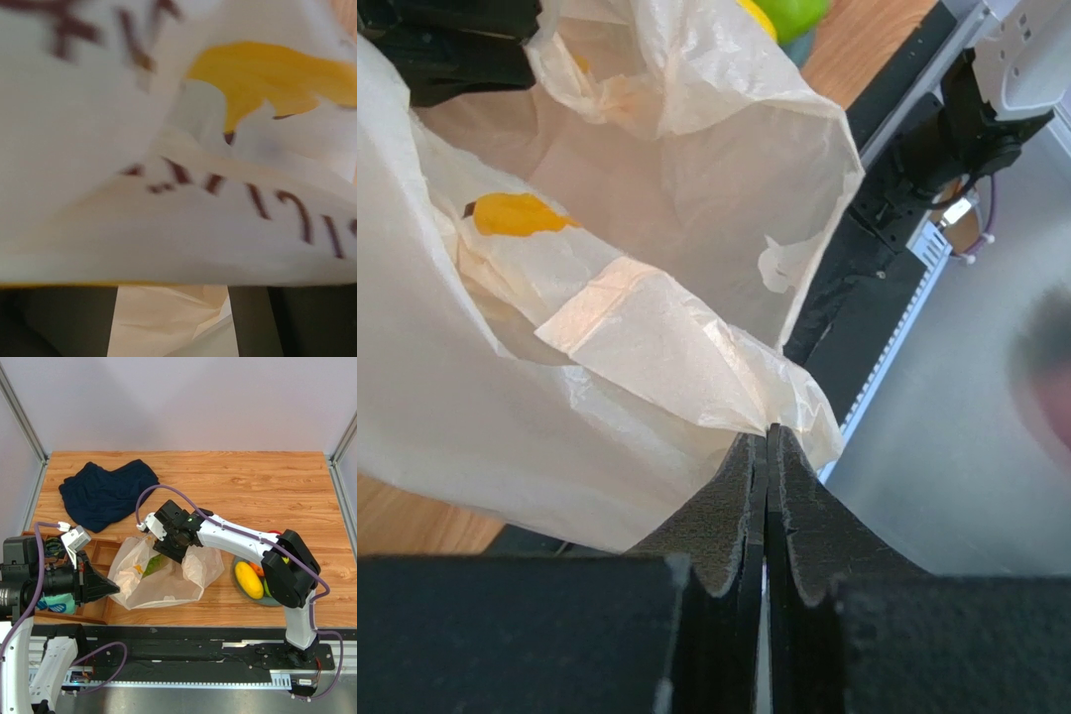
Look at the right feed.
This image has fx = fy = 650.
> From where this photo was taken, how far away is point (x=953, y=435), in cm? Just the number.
55.9
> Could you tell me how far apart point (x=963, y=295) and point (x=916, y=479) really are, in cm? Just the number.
19.6
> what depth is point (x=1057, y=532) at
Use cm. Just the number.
59.8
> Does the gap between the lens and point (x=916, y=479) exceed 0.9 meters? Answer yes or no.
No
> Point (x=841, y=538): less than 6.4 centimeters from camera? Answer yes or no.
No
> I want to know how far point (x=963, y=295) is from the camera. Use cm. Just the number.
61.1
